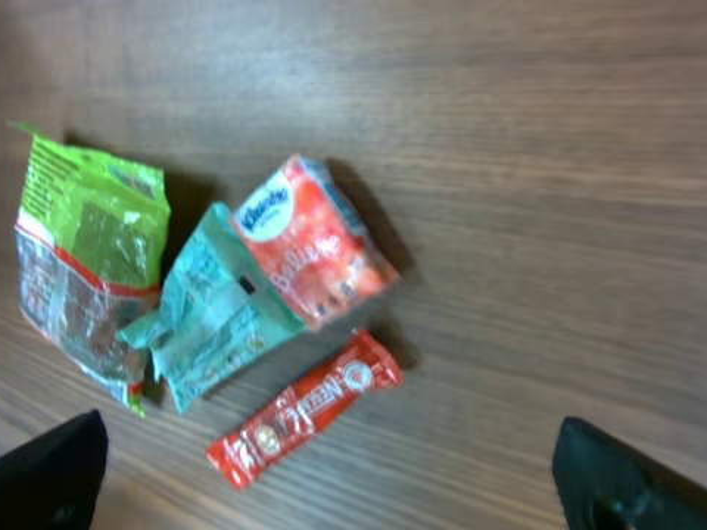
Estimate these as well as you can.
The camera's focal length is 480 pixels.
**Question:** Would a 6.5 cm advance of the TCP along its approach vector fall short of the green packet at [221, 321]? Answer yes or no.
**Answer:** Yes

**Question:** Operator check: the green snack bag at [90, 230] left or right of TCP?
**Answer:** Left

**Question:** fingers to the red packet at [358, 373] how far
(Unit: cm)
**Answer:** 14.2 cm

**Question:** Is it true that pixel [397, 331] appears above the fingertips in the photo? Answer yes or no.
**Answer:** Yes

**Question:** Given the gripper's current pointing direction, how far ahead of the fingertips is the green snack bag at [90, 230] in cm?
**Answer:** 20.3 cm

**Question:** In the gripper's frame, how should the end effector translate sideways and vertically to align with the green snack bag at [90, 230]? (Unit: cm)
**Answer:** Left: 14.9 cm, then down: 3.2 cm

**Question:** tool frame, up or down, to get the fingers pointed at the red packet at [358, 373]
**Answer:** Down

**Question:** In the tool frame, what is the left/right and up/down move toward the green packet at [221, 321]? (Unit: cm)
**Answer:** Left: 5.7 cm, then down: 5.9 cm

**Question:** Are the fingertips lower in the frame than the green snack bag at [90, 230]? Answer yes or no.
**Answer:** Yes

